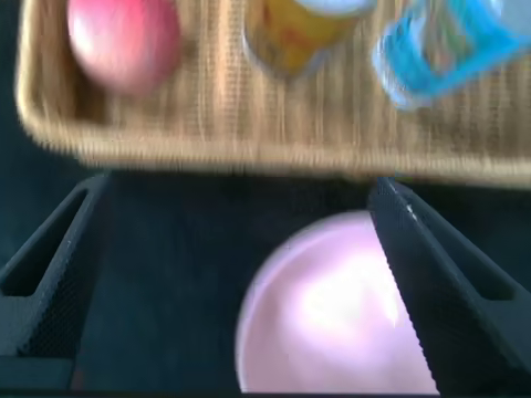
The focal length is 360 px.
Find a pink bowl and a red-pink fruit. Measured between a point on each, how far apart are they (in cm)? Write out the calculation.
Pink bowl: pixel (326, 341), depth ~ 26.2 cm
Red-pink fruit: pixel (125, 31), depth ~ 20.3 cm
Gap across the image ~ 23.8 cm
Depth gap = 26.2 - 20.3 = 5.9 cm
Total distance = sqrt(gap across the image**2 + depth gap**2) = sqrt(23.8**2 + 5.9**2) = 24.5 cm
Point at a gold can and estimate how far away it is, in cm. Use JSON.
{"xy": [295, 29], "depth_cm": 19.1}
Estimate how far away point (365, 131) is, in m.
0.265
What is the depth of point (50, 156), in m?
0.260
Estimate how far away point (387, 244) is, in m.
0.116
